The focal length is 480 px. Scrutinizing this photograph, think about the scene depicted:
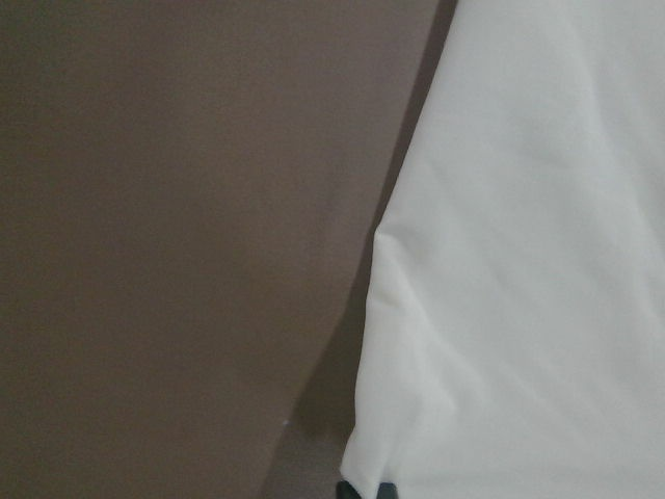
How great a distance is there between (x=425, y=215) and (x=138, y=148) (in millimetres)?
108

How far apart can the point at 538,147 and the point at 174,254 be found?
14.7 centimetres

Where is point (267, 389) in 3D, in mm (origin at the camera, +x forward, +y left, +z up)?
(178, 24, -50)

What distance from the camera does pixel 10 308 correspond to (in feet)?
0.547

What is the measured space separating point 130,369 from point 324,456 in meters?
0.078

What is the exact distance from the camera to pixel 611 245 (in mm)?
194

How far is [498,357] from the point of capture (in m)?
0.198

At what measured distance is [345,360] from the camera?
182mm

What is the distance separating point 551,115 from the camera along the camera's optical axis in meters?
0.194

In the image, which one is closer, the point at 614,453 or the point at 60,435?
the point at 60,435

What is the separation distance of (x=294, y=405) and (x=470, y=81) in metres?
0.141

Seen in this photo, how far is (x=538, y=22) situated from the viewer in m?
0.193

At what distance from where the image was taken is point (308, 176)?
7.13 inches

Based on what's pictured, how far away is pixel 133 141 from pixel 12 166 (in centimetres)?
4.1

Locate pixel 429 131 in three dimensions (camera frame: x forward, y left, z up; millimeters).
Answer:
(186, -37, 47)

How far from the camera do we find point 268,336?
178mm

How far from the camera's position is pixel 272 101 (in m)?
0.180

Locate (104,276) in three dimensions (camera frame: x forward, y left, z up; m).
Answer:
(0.171, 0.081, -0.008)

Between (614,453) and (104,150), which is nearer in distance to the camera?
(104,150)

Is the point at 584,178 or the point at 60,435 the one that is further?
the point at 584,178

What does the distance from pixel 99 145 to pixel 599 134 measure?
7.58 inches
